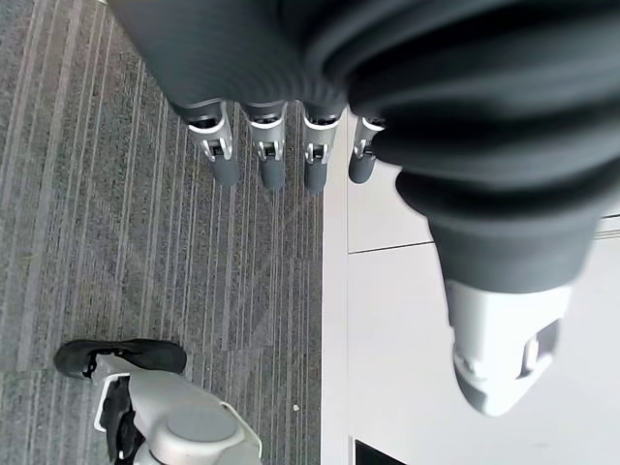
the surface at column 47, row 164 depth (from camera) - 0.46m
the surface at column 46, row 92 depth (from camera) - 0.46m
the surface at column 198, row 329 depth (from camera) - 0.57m
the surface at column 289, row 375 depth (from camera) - 0.68m
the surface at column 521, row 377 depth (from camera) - 0.06m
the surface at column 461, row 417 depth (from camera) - 0.48m
